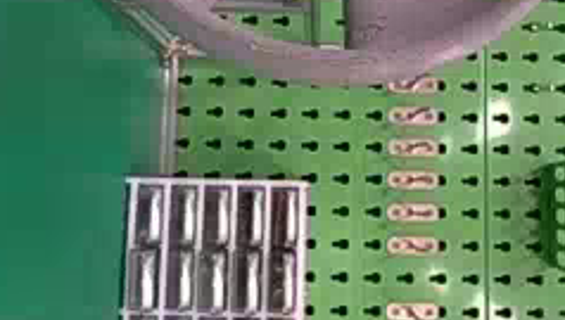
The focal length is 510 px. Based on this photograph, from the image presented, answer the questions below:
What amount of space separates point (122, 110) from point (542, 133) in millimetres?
607

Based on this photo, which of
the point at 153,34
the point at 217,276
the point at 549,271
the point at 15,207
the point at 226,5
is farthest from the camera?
the point at 549,271

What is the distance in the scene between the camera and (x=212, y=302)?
61.9cm

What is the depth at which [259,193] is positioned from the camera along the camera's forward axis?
63.2 centimetres

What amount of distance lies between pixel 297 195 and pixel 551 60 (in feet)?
1.54

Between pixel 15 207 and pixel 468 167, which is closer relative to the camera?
pixel 15 207

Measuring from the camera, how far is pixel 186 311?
628mm

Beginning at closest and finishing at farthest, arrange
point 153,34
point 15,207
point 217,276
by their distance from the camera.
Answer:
point 15,207 < point 217,276 < point 153,34

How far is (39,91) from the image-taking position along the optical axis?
17.91 inches

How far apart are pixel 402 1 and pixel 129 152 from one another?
476 millimetres

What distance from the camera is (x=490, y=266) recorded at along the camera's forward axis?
75.1 centimetres

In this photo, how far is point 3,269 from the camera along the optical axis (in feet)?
1.37

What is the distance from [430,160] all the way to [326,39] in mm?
246

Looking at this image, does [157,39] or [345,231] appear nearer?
[157,39]

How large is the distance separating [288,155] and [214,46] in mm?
545

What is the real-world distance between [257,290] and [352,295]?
20.2 centimetres

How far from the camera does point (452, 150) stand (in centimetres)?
76.6

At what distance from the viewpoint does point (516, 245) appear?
751 mm

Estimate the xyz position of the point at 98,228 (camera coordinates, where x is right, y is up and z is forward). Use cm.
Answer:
(-20.0, -7.5, 58.1)

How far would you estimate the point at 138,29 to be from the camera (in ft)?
2.13

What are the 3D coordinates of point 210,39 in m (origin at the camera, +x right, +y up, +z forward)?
(-0.033, 0.056, 0.237)

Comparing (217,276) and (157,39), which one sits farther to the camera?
(157,39)

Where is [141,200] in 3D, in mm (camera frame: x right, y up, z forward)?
(-171, -49, 646)
